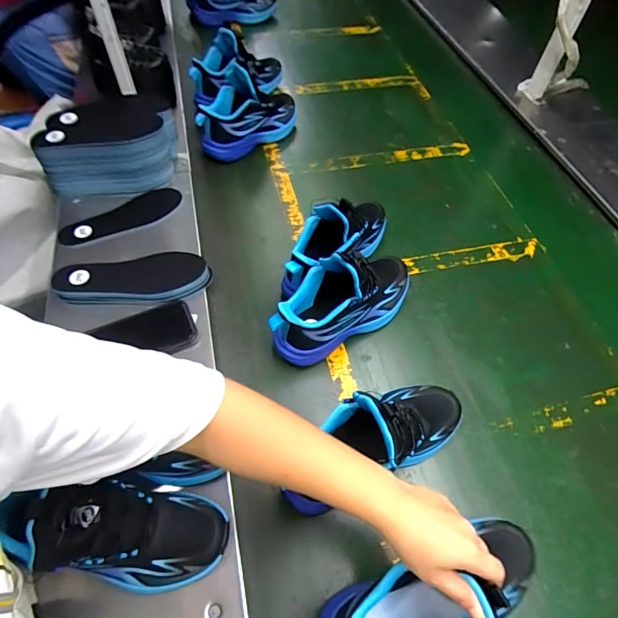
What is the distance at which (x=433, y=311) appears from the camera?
0.654 metres

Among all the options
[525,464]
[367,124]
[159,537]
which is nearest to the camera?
[159,537]

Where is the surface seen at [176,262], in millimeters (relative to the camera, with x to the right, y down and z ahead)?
(-208, -73, 629)

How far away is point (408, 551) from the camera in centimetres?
32.2

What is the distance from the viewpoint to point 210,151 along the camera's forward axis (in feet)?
2.639

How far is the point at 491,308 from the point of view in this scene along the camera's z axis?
66.3 cm

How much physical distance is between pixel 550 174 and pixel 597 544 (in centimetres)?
69.9

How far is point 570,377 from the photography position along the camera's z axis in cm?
59.7

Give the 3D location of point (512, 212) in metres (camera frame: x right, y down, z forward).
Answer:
(0.403, -0.191, 0.790)

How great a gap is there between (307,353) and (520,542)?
1.074 feet

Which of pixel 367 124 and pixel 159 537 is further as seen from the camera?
pixel 367 124

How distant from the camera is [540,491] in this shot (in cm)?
51.1

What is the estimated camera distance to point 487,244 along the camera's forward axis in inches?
29.09

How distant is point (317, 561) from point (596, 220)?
78.9cm

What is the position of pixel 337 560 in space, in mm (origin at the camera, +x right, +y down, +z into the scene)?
(33, 289, 462)

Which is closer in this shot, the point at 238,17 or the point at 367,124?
the point at 367,124

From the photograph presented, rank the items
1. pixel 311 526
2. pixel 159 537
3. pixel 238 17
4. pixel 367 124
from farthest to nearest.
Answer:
pixel 238 17 → pixel 367 124 → pixel 311 526 → pixel 159 537

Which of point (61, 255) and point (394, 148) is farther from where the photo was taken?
point (394, 148)

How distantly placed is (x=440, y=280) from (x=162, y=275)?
0.461 metres

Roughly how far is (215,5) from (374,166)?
716 millimetres

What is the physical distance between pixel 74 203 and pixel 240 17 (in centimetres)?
83.0

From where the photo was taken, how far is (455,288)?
686mm

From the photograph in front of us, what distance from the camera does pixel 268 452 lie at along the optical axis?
0.311 metres
